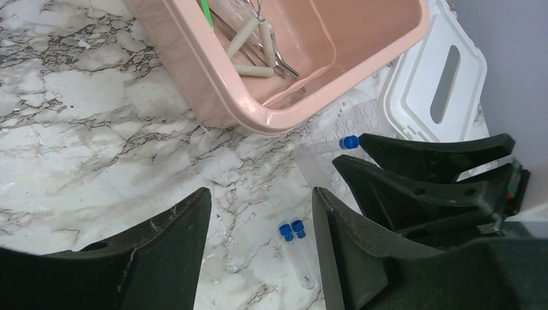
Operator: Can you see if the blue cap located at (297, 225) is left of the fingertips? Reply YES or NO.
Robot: NO
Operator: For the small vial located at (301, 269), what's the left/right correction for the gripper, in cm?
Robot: 3.7 cm to the right
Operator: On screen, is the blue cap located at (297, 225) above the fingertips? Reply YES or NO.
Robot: NO
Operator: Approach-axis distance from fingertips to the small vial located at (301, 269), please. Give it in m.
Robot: 0.030 m
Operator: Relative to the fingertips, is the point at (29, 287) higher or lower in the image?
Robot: lower
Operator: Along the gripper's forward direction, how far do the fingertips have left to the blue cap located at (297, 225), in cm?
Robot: 6.5 cm
